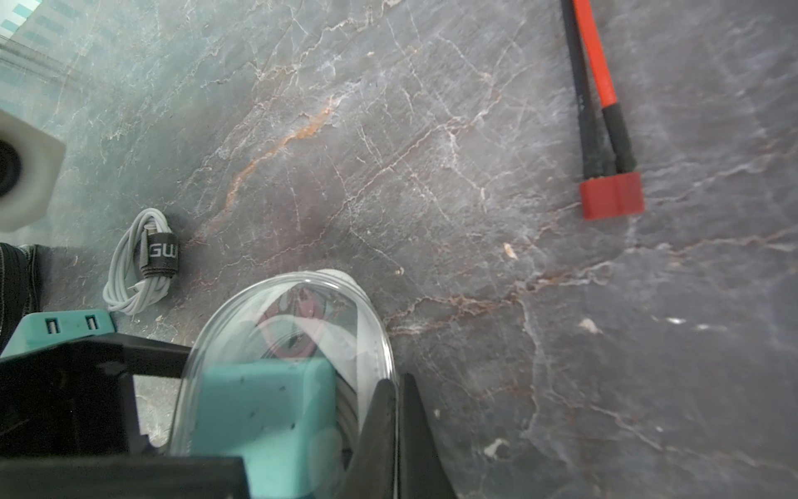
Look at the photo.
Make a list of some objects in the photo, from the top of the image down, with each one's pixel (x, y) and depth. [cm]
- red cable connector: [618, 195], 7.7 cm
- white coiled cable: [149, 290], 16.4 cm

